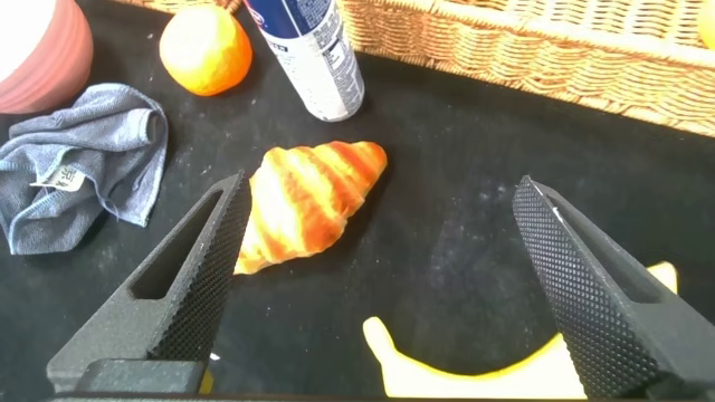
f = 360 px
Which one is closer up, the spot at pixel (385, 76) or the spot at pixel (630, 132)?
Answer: spot at pixel (630, 132)
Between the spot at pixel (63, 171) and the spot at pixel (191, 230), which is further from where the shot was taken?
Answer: spot at pixel (63, 171)
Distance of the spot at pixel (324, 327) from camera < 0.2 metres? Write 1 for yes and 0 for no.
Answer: 0
